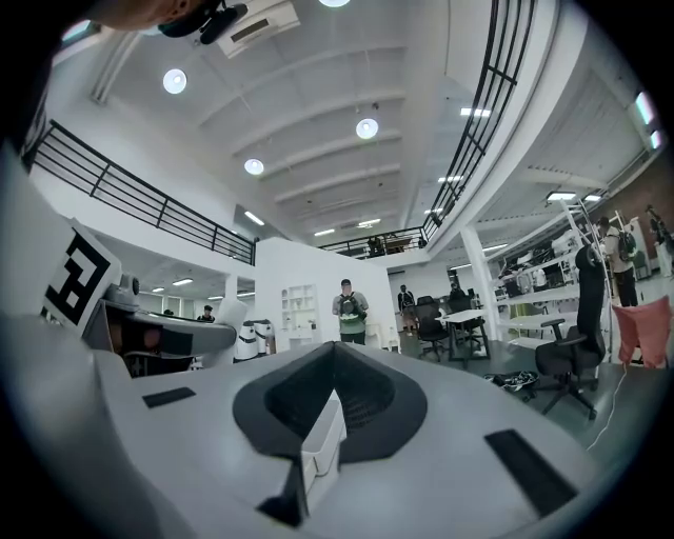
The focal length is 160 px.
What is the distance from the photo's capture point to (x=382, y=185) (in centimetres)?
618.0

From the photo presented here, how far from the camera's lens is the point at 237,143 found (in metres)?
3.537

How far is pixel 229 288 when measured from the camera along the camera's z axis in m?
3.618

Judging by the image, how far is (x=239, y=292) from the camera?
593.8 centimetres

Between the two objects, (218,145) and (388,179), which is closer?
(218,145)

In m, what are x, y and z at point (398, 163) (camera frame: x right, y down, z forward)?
(2.272, -3.859, 5.194)

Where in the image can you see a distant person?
[350, 313]

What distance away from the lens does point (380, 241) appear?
5631 mm

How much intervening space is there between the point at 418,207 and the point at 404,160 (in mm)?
3147

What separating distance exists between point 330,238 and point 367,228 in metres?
2.129

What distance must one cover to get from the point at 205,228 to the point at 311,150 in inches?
153.15

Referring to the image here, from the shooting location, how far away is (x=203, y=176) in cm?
312.5

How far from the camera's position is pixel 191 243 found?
8.842 feet

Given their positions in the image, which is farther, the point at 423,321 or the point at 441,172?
the point at 441,172

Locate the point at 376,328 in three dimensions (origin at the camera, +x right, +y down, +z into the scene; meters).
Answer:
(0.829, 1.363, 3.271)

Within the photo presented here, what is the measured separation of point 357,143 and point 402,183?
7.975 feet

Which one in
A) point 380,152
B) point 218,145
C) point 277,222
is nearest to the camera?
point 218,145

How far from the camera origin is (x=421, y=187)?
6039 mm
